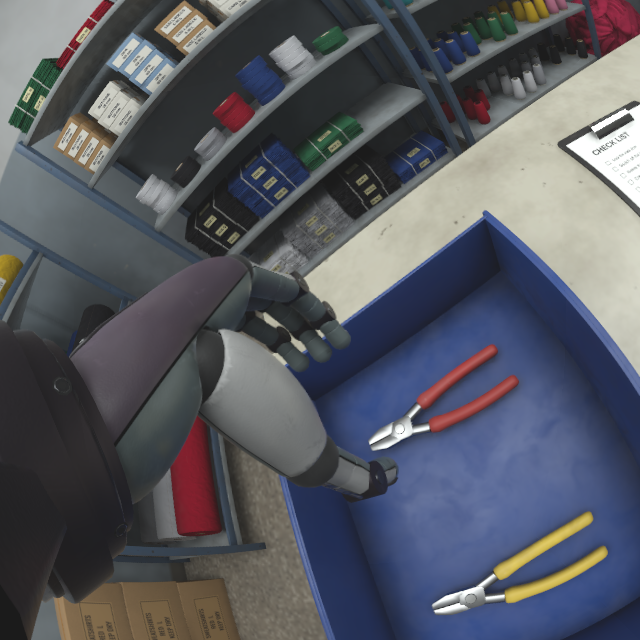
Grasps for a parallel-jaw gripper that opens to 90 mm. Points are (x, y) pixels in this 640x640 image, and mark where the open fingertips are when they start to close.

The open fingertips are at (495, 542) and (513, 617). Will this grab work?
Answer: Yes

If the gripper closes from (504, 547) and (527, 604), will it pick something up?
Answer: Yes

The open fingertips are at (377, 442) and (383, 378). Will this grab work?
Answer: No

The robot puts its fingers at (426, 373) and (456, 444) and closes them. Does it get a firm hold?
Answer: Yes

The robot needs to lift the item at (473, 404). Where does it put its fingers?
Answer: [[425, 382], [454, 437]]

